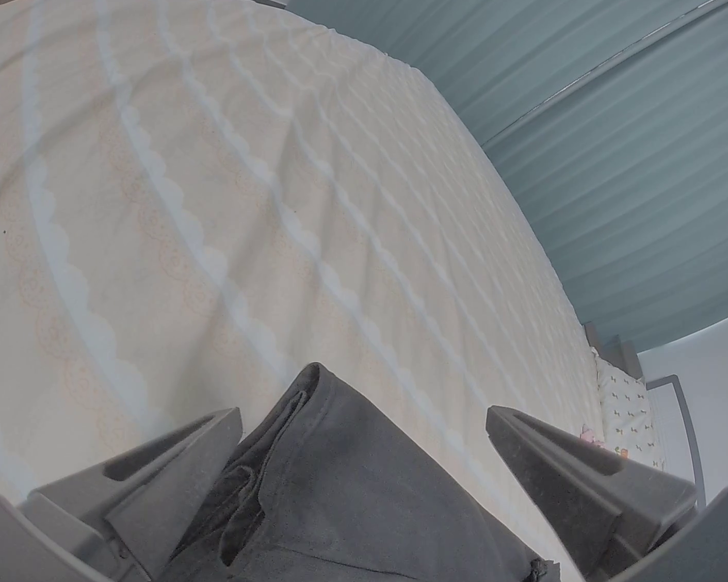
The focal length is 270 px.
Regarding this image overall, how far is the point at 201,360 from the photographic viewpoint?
131 millimetres

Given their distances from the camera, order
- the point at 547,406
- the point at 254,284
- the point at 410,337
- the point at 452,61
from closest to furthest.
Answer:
the point at 254,284, the point at 410,337, the point at 547,406, the point at 452,61

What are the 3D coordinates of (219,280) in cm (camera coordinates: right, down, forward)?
(-8.8, -0.6, 15.1)

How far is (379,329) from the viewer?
22.7 cm

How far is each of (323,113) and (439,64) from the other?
1389mm

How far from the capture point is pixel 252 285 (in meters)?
0.166

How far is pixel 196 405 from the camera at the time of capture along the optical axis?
121 mm

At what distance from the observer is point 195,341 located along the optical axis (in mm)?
132

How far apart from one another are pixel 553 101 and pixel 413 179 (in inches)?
50.08

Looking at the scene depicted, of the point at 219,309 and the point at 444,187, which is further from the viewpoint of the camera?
the point at 444,187

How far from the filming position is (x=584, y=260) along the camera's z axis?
4.149ft

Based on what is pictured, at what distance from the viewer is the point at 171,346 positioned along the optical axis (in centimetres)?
12.2

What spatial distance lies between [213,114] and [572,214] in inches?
64.06

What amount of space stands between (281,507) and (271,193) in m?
0.211

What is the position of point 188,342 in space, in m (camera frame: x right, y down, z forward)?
(-0.095, 0.028, 0.129)

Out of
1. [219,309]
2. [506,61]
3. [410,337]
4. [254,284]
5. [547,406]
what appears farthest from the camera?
[506,61]

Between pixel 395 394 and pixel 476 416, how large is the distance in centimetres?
13.2

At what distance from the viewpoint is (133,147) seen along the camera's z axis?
0.441 feet

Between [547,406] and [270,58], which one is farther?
[547,406]

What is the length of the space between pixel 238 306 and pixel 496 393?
0.329 metres

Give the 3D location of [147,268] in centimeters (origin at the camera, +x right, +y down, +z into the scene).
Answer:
(-12.2, -1.2, 12.5)

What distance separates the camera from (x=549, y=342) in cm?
58.6

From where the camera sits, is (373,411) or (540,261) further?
(540,261)
